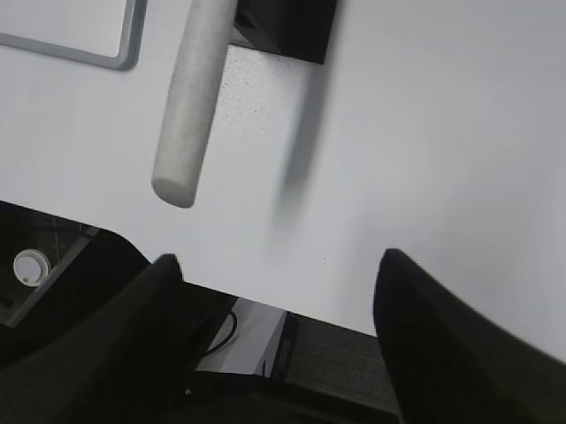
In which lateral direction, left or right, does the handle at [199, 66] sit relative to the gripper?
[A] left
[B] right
[A]
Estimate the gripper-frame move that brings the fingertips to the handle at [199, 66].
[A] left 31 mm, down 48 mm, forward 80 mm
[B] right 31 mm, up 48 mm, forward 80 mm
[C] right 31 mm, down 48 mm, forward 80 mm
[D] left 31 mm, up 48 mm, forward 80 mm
[D]
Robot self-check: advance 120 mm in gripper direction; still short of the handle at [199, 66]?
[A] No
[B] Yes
[A]
